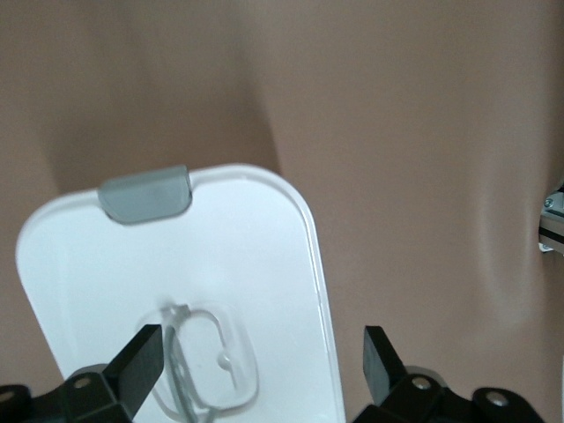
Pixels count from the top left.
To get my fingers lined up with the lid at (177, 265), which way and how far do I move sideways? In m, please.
left: 0.074 m

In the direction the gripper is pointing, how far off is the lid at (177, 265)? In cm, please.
10.3 cm

